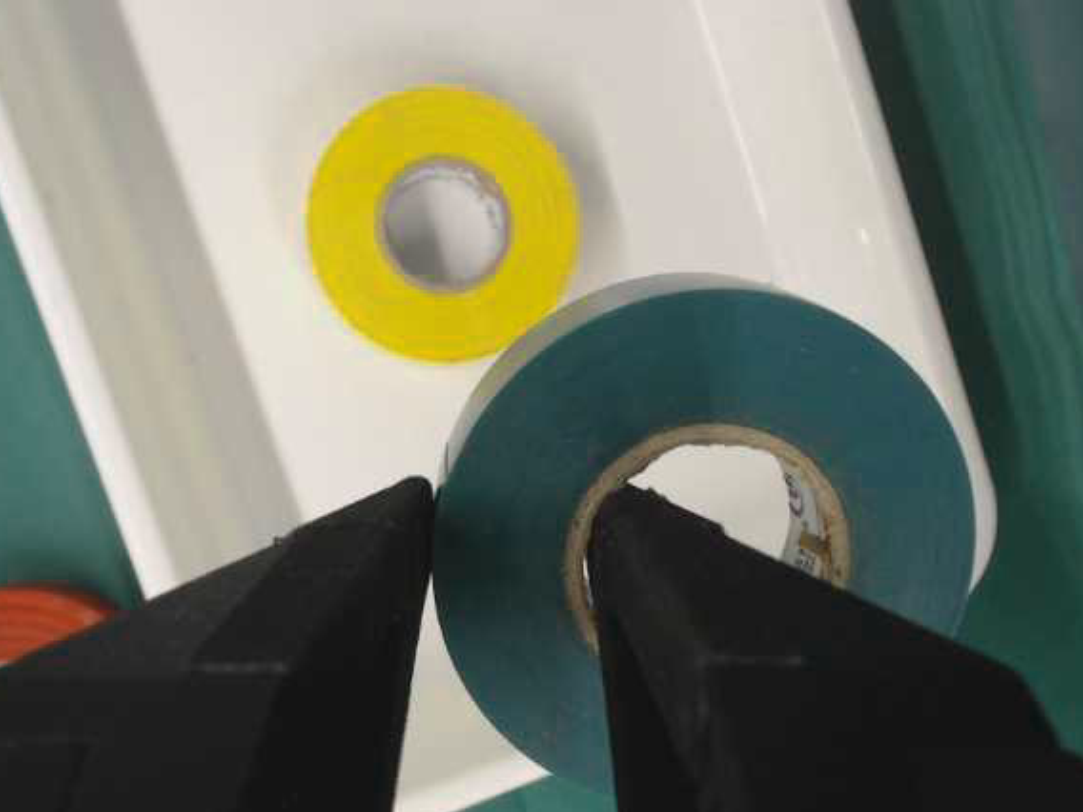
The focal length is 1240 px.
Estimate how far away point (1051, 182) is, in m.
0.382
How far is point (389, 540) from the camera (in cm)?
13.1
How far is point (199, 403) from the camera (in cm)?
33.9
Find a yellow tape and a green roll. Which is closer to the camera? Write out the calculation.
Yellow tape: at (408, 128), depth ~ 32.8 cm
Green roll: at (651, 366), depth ~ 14.3 cm
Compare the depths: 14.3 < 32.8
Answer: green roll
